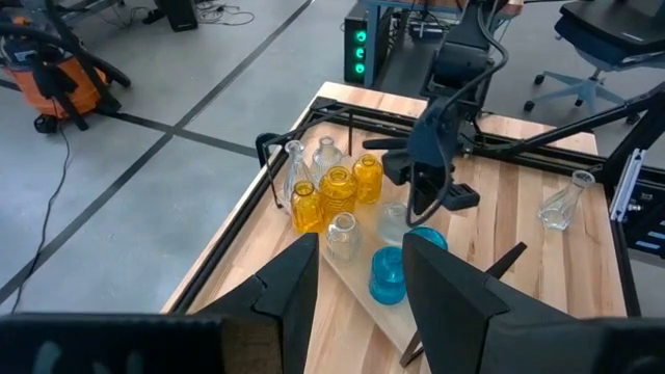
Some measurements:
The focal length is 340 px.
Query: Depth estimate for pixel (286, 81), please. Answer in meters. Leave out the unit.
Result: 2.663
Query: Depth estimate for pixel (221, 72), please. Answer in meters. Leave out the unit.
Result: 2.776
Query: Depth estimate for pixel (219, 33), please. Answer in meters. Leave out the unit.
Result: 3.254
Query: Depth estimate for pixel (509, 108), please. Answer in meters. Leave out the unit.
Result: 2.376
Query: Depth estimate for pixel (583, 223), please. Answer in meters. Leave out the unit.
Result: 0.702
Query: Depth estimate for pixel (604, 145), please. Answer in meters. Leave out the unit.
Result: 2.068
